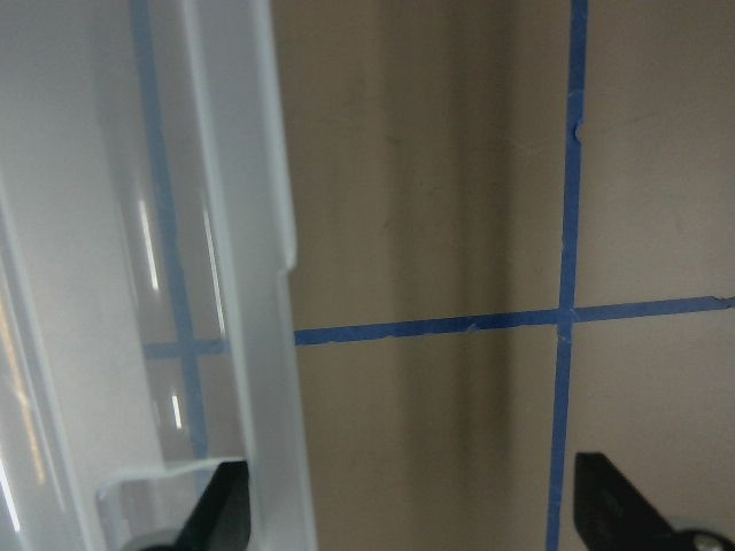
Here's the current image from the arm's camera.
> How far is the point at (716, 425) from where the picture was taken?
14.9 inches
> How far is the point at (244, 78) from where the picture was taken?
11.2 inches
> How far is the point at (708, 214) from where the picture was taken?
13.2 inches
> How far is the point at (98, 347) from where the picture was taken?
12.3 inches
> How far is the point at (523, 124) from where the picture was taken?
12.1 inches
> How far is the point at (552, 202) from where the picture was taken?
12.7 inches
